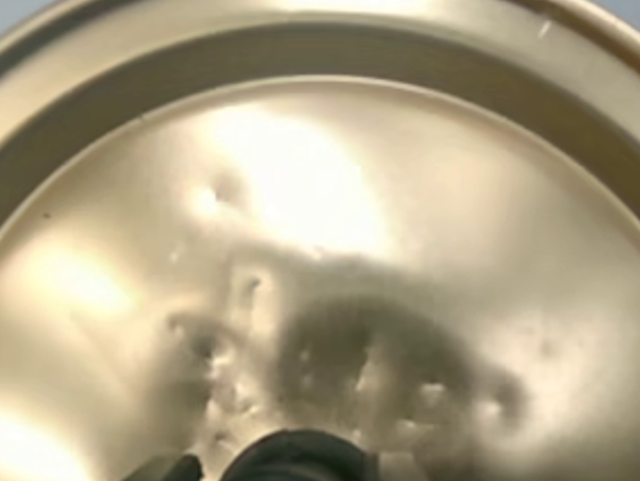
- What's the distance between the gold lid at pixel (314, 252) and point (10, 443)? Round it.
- 6 cm.
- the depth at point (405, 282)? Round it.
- 14 cm.
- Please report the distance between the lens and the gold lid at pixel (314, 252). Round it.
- 14 cm.
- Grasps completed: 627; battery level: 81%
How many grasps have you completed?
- 627 grasps
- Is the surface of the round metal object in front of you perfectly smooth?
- No, the round metal object's surface has a number of small dents in it.
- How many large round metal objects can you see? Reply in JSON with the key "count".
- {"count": 1}
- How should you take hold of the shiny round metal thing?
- Grip it gently by its rim.
